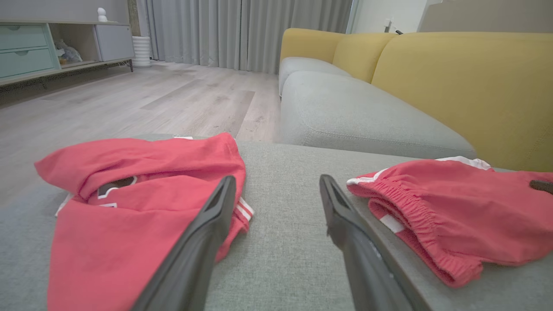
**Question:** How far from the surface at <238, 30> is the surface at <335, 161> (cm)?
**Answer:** 351.6

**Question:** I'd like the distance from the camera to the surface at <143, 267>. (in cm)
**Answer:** 13.3

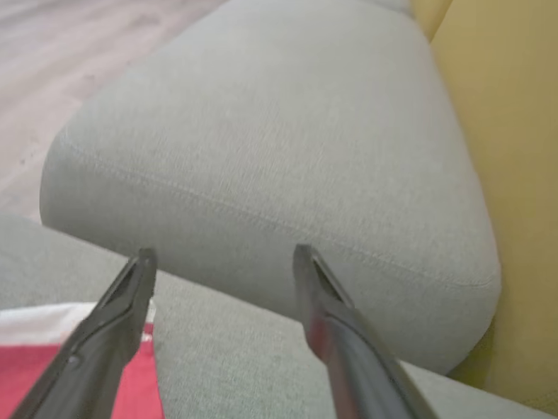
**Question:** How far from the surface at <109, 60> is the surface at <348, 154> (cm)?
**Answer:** 117.3

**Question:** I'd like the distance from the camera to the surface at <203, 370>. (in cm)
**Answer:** 19.5

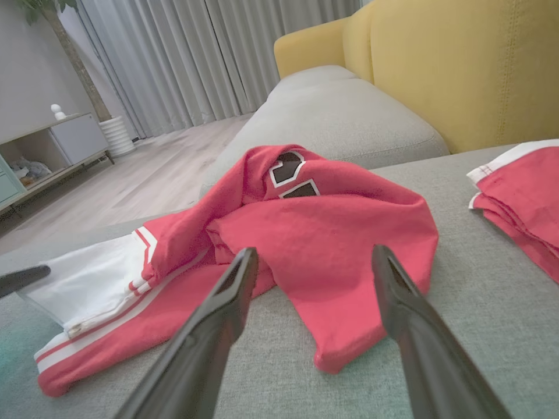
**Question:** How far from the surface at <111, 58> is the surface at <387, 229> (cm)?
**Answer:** 427.2

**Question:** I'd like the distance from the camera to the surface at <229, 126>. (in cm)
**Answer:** 316.9

